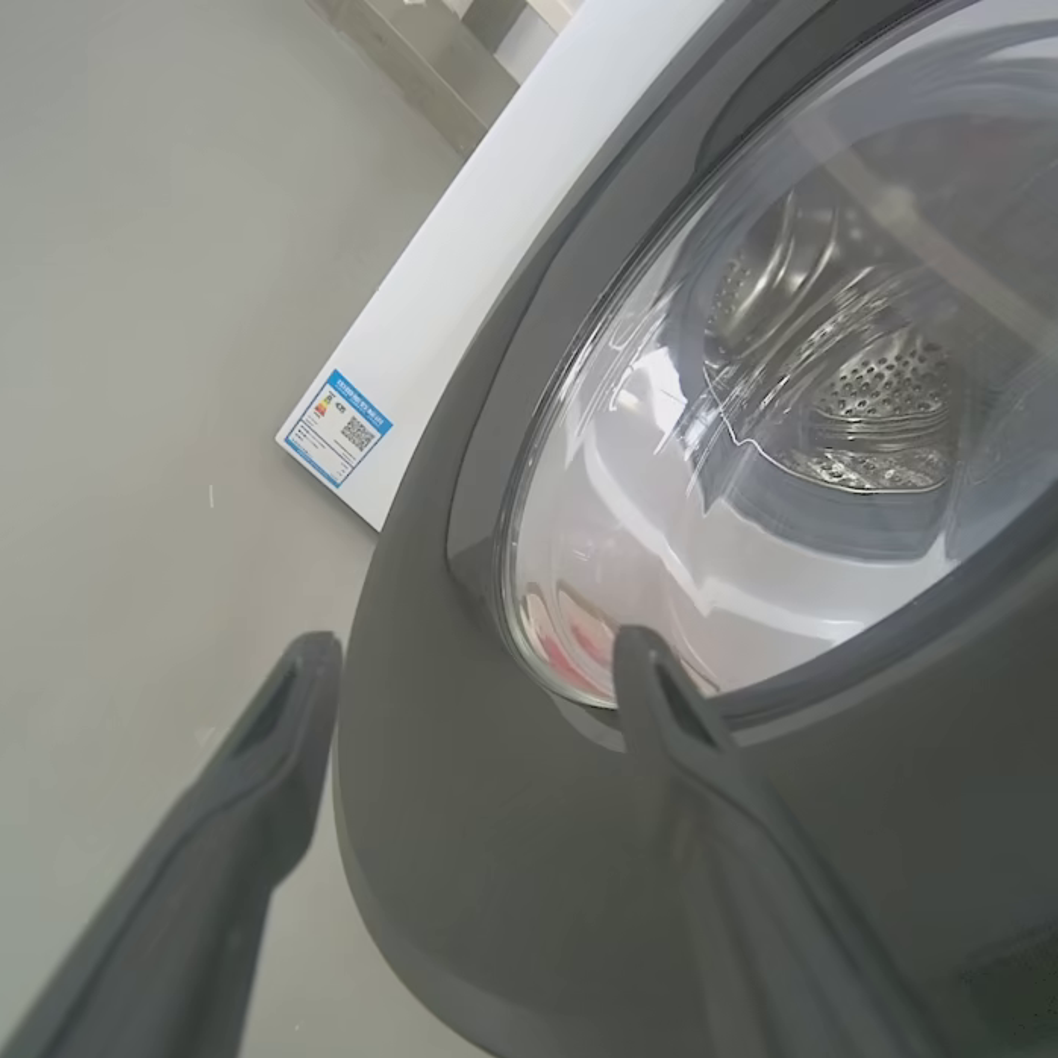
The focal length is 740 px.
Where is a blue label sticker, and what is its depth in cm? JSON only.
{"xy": [337, 429], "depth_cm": 67.9}
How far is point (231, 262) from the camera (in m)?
0.81
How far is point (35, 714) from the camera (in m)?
0.51
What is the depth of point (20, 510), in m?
0.57
